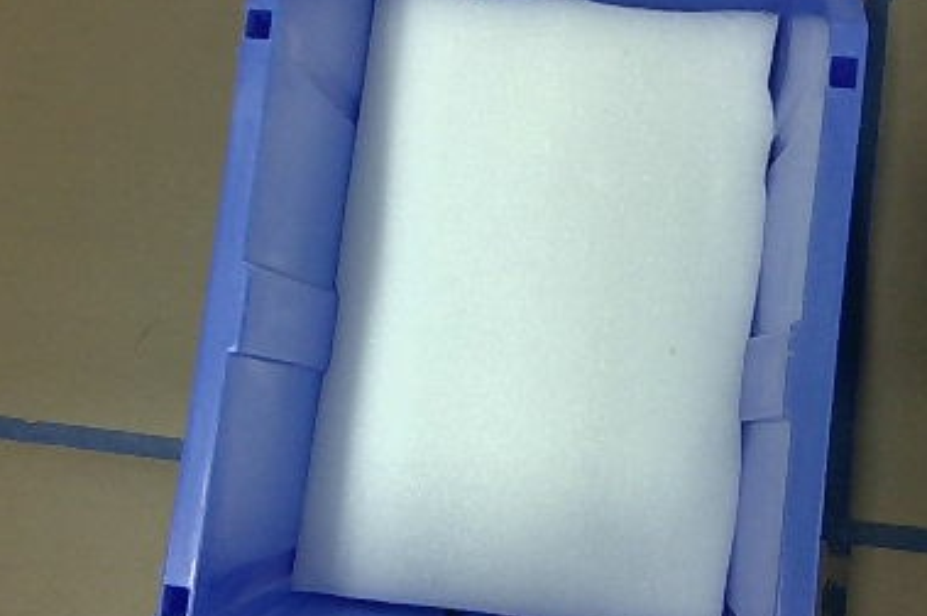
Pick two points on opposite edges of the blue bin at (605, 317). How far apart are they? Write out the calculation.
Real span: about 19.9 cm
Edges: (212, 275), (835, 342)
Apparent span = sqrt((835 - 212)^2 + (342 - 275)^2) = 627 px
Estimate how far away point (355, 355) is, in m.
0.47
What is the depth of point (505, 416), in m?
0.46
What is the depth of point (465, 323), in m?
0.47
